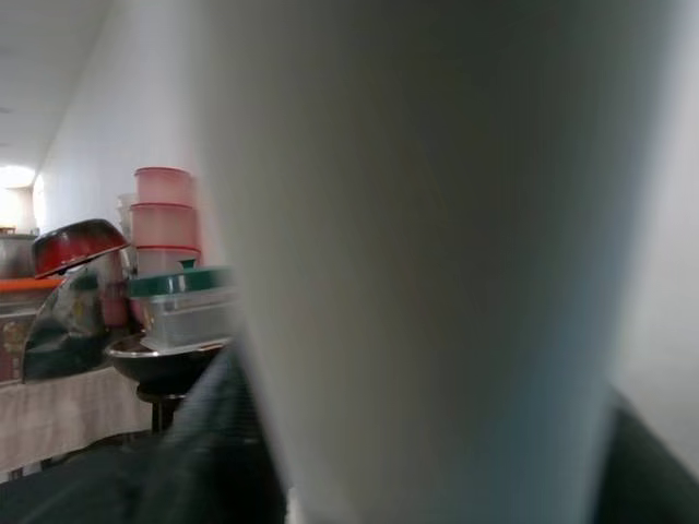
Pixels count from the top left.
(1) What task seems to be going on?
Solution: It's unclear, but a pale object is being held or viewed very close to the camera near some kitchenware.
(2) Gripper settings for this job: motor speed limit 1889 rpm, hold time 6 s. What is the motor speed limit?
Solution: 1889 rpm
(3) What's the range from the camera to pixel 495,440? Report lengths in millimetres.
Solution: 68
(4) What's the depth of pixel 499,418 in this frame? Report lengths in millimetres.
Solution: 69
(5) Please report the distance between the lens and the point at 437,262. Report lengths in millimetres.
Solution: 71
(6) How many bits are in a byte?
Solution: Eight bits
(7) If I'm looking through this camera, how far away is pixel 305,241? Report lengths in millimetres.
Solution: 82
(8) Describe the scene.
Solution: A large, blurry, pale object very close to the camera fills the middle of the view. To its left, plastic containers, a dark pan and shiny metal bowls or pots are piled near a white wall. A bright light shows at the far left.
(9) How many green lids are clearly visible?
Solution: One
